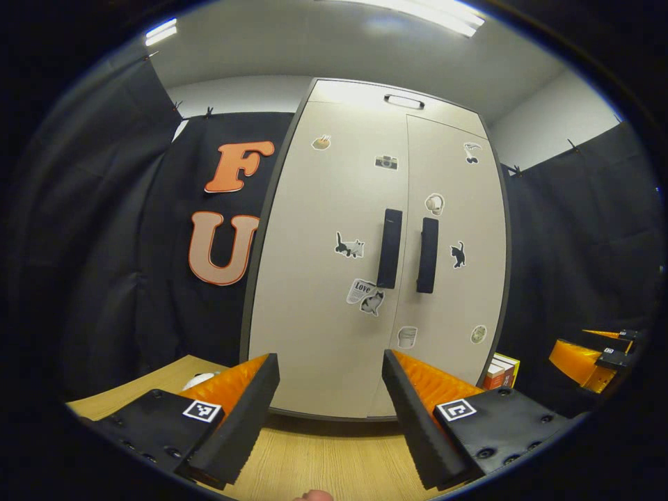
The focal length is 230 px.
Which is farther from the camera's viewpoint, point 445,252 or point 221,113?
point 221,113

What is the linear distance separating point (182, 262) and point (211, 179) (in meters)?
0.455

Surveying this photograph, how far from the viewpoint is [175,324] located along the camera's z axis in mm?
810

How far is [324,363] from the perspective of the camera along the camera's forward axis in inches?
14.12

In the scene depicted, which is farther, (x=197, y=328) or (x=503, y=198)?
(x=197, y=328)

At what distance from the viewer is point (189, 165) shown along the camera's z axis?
866 mm

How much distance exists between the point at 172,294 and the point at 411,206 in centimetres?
103.2

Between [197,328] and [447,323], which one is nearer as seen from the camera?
[447,323]

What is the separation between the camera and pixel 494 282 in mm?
386

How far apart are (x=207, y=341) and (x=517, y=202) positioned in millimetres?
1717

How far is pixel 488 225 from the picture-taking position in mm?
404

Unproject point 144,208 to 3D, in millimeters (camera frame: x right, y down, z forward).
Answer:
(-827, -215, 696)

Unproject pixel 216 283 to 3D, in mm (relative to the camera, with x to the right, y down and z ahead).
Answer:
(-496, 157, 836)

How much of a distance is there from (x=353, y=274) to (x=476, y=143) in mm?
517

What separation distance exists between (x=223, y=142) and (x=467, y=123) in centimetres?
110.9

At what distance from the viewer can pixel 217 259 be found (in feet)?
2.765

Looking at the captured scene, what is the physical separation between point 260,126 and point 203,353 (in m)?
1.370

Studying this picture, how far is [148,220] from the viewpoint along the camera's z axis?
71.6 cm

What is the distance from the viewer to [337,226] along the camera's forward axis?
400mm

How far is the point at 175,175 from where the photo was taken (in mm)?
811

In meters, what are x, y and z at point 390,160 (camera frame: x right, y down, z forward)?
(0.119, -0.216, 0.426)
